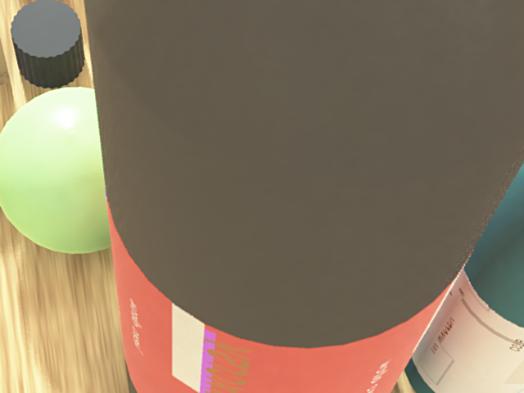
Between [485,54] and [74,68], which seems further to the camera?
[74,68]

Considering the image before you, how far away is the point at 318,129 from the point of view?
0.587 ft

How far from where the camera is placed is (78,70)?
0.455 m

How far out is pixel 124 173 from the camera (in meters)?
0.225

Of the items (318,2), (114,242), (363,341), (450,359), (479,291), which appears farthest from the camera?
(450,359)

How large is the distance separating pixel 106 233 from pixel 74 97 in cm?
4.6

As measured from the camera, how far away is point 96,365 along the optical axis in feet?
1.346

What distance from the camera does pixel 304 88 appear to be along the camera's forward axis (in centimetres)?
17.5

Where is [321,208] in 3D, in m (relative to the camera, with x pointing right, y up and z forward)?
(0.010, -0.002, 0.192)

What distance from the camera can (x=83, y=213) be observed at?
386mm

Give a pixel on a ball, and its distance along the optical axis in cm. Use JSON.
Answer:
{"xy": [56, 173], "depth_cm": 38.2}

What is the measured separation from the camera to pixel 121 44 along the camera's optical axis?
0.621ft

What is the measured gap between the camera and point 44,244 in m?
0.400

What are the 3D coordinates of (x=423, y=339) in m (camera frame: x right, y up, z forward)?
(0.052, -0.046, 0.385)

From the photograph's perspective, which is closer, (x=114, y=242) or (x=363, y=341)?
(x=363, y=341)

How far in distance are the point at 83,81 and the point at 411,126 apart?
0.295m

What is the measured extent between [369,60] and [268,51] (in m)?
0.015

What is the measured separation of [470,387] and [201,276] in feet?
0.559
